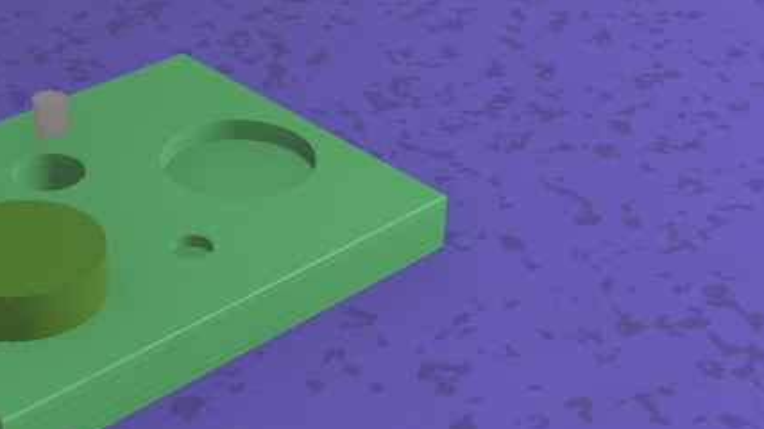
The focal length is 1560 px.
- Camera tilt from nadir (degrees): 58
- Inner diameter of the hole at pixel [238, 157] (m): 0.050
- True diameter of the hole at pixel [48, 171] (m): 0.023
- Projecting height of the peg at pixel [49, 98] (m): 0.012
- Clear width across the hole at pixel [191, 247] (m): 0.013
